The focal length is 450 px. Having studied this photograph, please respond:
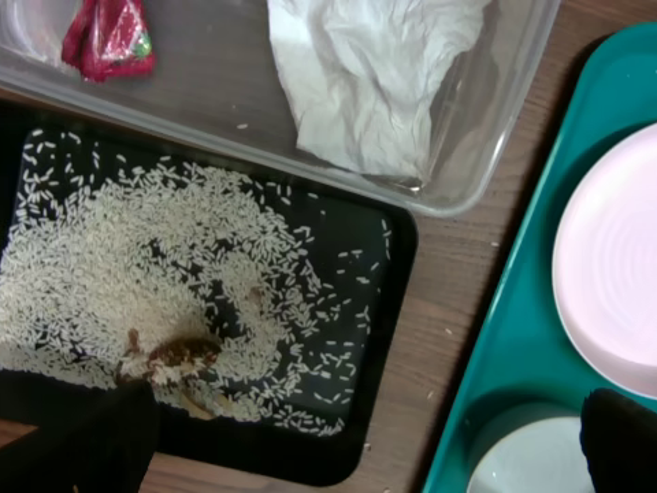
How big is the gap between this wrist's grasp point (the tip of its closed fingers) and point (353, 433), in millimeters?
241

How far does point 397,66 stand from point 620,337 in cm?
23.6

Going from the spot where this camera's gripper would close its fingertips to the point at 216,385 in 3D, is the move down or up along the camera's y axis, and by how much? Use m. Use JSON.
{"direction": "down", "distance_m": 0.063}

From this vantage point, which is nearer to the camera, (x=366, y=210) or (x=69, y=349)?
(x=366, y=210)

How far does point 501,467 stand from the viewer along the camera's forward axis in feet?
1.00

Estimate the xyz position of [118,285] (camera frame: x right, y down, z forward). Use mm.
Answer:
(-140, 26, 312)

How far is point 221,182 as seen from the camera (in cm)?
29.9

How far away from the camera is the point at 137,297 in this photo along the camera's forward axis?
312mm

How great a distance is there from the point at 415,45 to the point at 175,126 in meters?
0.16

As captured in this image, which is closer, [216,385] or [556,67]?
[556,67]

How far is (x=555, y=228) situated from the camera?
0.29 metres

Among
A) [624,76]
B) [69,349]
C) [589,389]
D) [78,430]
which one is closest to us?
[78,430]

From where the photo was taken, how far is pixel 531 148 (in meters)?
0.28

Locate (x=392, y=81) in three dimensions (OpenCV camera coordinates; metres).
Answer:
(0.038, -0.097, 0.258)

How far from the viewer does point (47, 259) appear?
313mm

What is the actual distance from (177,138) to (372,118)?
0.13m

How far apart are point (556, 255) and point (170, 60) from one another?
27.9cm

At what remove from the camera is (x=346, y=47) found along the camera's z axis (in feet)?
0.84

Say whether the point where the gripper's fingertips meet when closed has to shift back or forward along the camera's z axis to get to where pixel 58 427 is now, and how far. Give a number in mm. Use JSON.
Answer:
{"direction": "back", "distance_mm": 21}

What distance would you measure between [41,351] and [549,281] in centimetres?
35.2

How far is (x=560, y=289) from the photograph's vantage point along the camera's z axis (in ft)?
0.93

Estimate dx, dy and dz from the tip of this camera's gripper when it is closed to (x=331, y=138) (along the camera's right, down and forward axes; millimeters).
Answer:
(-6, -101, 182)

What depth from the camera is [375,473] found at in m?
0.32

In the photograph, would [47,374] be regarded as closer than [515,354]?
No

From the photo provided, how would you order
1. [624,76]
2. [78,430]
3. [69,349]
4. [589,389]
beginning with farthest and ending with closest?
[69,349]
[589,389]
[624,76]
[78,430]

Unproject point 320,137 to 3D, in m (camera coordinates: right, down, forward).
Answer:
(-0.004, -0.067, 0.278)

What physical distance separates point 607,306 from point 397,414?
6.47 inches
